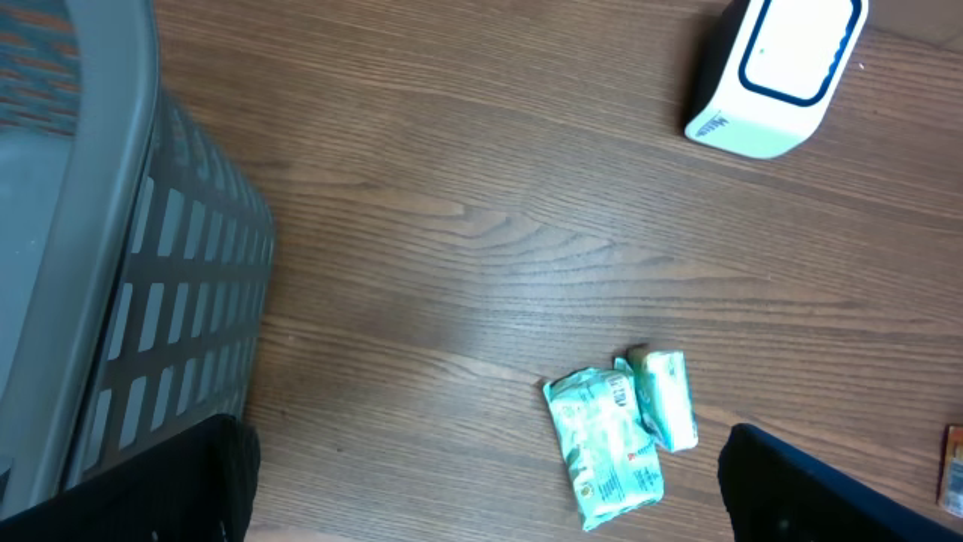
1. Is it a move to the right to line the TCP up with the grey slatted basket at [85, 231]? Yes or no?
No.
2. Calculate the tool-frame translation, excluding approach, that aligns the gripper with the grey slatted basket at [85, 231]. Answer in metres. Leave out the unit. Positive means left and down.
0.109, -0.024
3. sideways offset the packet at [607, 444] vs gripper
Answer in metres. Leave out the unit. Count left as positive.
-0.097
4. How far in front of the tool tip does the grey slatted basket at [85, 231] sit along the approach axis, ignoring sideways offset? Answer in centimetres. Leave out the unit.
5.3
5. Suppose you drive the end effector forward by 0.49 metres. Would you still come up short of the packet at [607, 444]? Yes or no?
No.
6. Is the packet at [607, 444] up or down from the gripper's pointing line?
down
